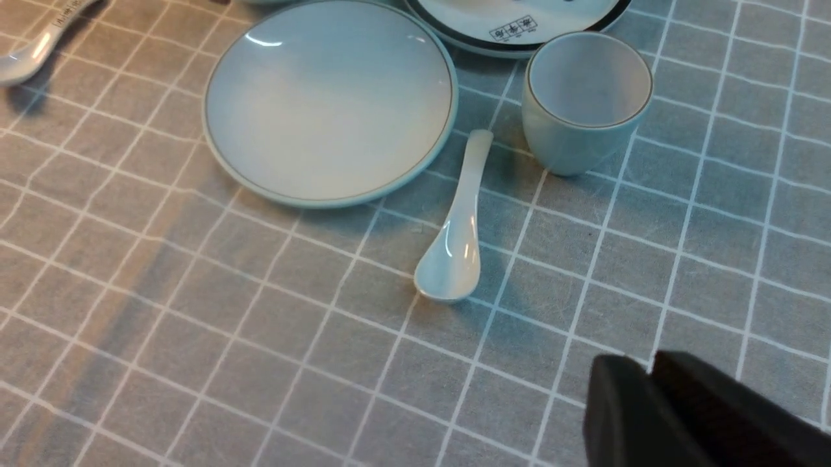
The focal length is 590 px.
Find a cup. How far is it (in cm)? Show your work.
Pixel: (587, 95)
Endpoints: (542, 45), (619, 148)
Apparent span = sqrt((619 - 542)^2 + (148 - 45)^2) = 129 px
True span: about 7.8 cm
Depth = focal length * true span / apparent span = 590 * 7.8 / 129 = 35.7 cm
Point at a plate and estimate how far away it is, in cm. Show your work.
Pixel: (333, 95)
Endpoints: (204, 104), (457, 104)
Apparent span = 457 - 204 = 253 px
True span: about 18.1 cm
Depth = focal length * true span / apparent span = 590 * 18.1 / 253 = 42.2 cm
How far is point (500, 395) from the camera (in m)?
0.35
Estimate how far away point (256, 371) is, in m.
0.36
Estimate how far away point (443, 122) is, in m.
0.41
